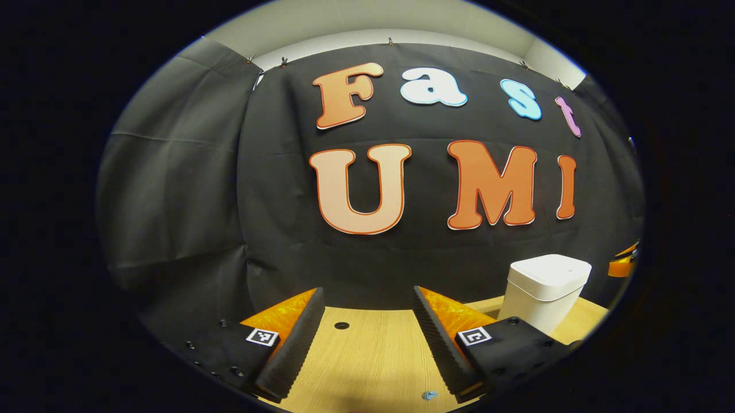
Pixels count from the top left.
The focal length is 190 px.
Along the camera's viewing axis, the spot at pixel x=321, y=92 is 612 mm out.
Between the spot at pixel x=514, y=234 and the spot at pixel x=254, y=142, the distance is 1046 mm.
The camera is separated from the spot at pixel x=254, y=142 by 594 mm.
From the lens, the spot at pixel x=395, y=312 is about 617 mm away.
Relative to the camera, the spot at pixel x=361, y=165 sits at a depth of 582 mm.
